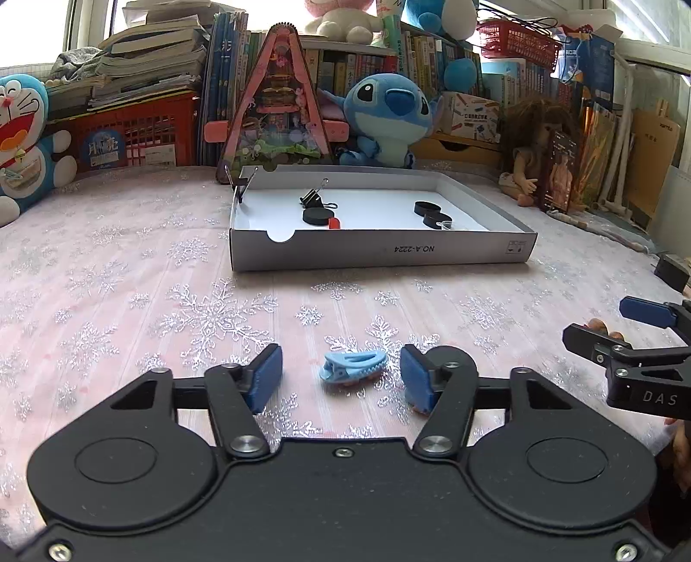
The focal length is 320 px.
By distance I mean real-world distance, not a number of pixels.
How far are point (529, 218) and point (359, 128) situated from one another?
30.9 cm

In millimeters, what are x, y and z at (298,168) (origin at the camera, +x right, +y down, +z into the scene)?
(-62, -144, 428)

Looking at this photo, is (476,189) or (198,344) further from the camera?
(476,189)

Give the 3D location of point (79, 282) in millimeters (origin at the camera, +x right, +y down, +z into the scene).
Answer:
(-219, 8, 201)

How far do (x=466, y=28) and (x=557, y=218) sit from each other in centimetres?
47.8

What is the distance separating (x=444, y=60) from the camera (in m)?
0.563

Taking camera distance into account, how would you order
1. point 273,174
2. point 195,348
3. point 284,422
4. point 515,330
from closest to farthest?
point 284,422
point 195,348
point 515,330
point 273,174

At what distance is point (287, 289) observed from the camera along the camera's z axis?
228mm

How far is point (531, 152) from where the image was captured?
536 mm

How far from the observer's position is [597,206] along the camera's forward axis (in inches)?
25.97

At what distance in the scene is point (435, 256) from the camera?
274 millimetres

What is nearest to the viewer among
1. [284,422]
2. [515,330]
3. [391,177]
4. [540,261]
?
[284,422]

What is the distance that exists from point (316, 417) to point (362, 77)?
1.961ft

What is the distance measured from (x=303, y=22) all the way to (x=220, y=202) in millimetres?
508

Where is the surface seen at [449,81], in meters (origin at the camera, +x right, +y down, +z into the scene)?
(0.220, -0.399, 0.562)

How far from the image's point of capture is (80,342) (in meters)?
0.150

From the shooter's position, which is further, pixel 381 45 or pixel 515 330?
pixel 381 45

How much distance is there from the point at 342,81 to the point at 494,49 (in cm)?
41.4

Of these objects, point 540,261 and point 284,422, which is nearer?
point 284,422

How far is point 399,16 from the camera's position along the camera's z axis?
49.7cm

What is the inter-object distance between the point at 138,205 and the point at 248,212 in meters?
0.154

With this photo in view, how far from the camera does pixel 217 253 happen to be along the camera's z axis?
0.259m

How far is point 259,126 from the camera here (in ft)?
1.432
